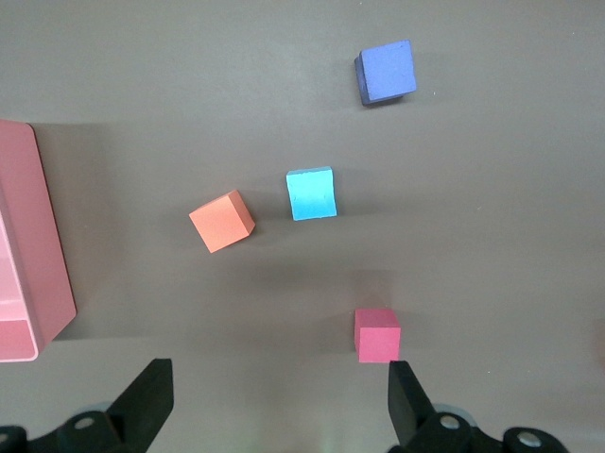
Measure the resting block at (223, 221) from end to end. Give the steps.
True size ≈ 7.3 cm
Edge pixels: (200, 234), (247, 209)
Size in pixels = √((247 - 200)² + (234 - 209)²) = 53 px
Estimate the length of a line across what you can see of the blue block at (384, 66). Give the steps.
True size ≈ 6.1 cm
Edge pixels: (380, 46), (392, 98)
Size in pixels = √((392 - 380)² + (98 - 46)²) = 53 px
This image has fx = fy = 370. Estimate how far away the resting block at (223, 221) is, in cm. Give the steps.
Depth = focal length · true size / size in pixels = 370 · 7.3 / 53 = 51.0 cm
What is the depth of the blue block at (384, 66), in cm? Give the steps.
Depth = focal length · true size / size in pixels = 370 · 6.1 / 53 = 42.6 cm
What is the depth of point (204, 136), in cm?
51.5
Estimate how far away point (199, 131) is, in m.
0.513
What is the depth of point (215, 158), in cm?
52.3
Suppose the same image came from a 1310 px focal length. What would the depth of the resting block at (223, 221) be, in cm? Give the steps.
Depth = focal length · true size / size in pixels = 1310 · 7.3 / 53 = 180.4 cm
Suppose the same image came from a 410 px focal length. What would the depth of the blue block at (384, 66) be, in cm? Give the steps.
Depth = focal length · true size / size in pixels = 410 · 6.1 / 53 = 47.2 cm
